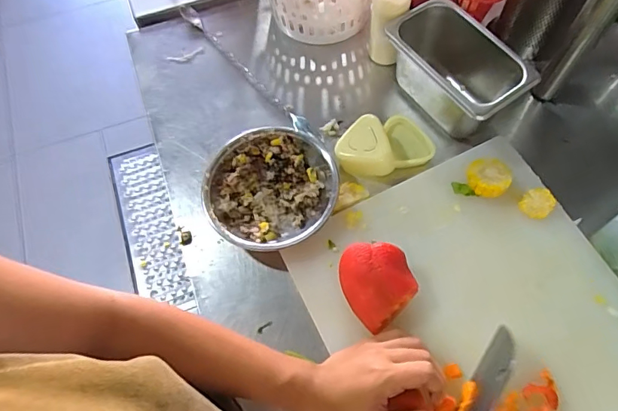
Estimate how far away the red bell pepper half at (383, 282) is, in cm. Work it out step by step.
Opposite edges: (378, 241), (378, 334)
Actual span ≈ 9.5 cm
Span in pixels = 334 - 241 = 93 px
Focal length ≈ 460 px
Depth = focal length * actual span / span in pixels = 460 * 9.5 / 93 = 47.0 cm
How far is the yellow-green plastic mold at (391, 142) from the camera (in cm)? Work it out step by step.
Opposite edges: (334, 147), (435, 151)
Actual span ≈ 12.5 cm
Span in pixels = sqrt((435 - 334)^2 + (151 - 147)^2) = 101 px
Depth = focal length * actual span / span in pixels = 460 * 12.5 / 101 = 56.9 cm
